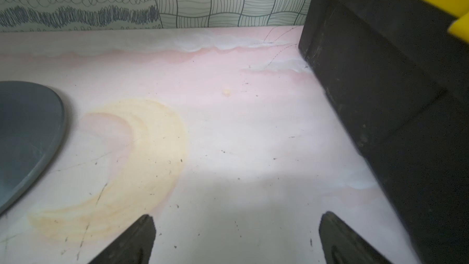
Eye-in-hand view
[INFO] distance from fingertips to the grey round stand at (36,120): 240 mm.
